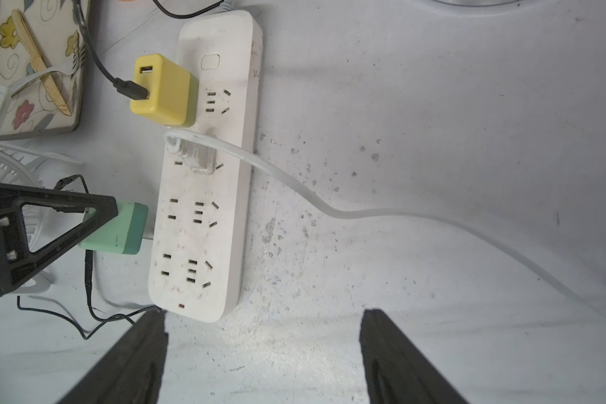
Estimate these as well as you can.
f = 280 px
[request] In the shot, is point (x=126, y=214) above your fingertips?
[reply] yes
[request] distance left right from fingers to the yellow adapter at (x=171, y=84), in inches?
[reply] 2.8 inches to the left
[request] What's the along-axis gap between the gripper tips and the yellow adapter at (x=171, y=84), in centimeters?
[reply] 14.2 centimeters
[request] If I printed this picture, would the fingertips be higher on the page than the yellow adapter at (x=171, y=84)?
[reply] no
